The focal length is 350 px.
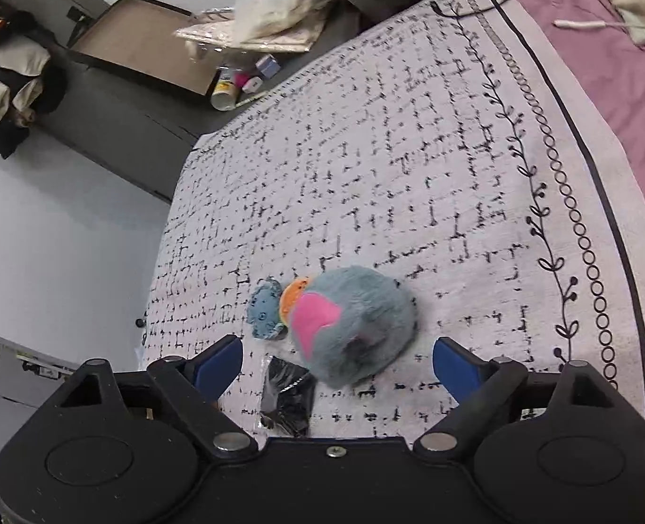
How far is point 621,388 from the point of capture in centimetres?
15.2

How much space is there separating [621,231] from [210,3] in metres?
1.137

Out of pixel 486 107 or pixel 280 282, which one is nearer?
pixel 486 107

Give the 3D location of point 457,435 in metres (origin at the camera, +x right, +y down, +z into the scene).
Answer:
(0.025, 0.033, 0.058)

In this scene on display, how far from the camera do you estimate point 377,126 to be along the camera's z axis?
0.373m

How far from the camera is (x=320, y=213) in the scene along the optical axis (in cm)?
38.3

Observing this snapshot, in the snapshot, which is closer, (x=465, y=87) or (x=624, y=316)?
(x=624, y=316)

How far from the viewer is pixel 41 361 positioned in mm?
1202

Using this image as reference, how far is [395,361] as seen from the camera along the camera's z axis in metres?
0.254

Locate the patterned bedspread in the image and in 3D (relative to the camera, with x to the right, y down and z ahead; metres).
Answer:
[421, 171], at (0.090, -0.083, 0.306)

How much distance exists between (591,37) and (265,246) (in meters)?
0.457

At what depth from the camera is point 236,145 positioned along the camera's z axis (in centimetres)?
58.8

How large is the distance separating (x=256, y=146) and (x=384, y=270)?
1.158 feet

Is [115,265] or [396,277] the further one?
[115,265]

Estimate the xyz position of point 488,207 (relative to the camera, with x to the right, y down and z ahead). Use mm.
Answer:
(127, -42, 248)

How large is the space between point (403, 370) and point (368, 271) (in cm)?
7.9

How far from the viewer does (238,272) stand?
439 mm

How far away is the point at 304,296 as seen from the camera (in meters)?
0.246
